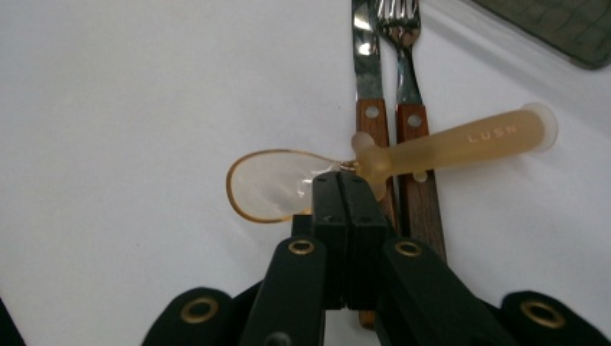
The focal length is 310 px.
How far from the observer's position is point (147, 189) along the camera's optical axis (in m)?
0.143

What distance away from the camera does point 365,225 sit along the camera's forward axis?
0.239ft

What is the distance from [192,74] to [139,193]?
71 mm

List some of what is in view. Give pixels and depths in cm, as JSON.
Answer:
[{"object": "translucent amber plastic spoon", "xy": [404, 153], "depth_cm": 12.0}]

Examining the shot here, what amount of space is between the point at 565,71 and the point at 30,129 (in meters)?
0.277

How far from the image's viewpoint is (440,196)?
13.5cm

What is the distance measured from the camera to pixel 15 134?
0.534ft

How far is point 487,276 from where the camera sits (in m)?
0.121

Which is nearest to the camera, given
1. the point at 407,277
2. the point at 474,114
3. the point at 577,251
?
the point at 407,277

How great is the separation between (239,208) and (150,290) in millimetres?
47

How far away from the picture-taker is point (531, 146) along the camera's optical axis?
0.124m

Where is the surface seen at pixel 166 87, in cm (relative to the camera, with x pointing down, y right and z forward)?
(-4.6, -7.5, 16.8)

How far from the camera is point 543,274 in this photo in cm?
11.9

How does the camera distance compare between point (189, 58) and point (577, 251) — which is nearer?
point (577, 251)

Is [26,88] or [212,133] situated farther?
[26,88]

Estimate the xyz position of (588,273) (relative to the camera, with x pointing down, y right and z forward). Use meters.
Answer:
(0.038, 0.107, 0.117)

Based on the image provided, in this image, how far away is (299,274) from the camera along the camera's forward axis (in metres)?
0.061

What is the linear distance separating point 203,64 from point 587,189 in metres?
0.193
